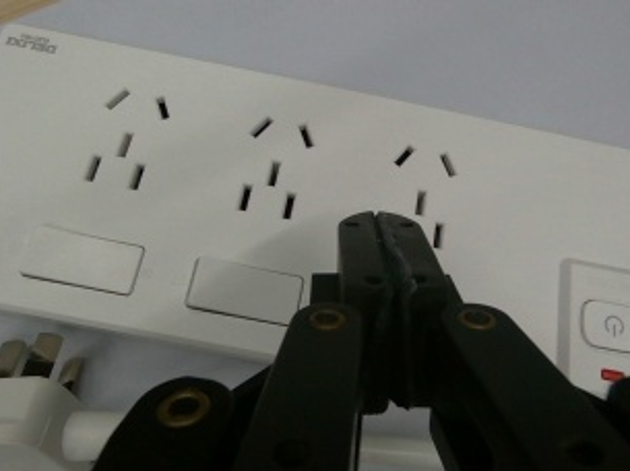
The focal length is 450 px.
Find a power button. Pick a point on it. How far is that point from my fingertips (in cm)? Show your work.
Where the fingertips would meet: at (383, 277), depth ≈ 11.4 cm
Power button: at (610, 319), depth ≈ 12.6 cm
Forward = object depth − fingertip depth = 12.6 − 11.4 = 1.2 cm
Right of the fingertips ≈ 6.5 cm
Down from the fingertips ≈ 1.3 cm
Straight-line distance = √(forward² + right² + down²) = √(1.2² + 6.5² + 1.3²) = 6.7 cm
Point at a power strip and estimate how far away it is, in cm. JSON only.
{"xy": [149, 180], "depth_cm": 12.8}
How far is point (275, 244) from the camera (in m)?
0.126
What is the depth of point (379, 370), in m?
0.082
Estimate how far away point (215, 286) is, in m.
0.120
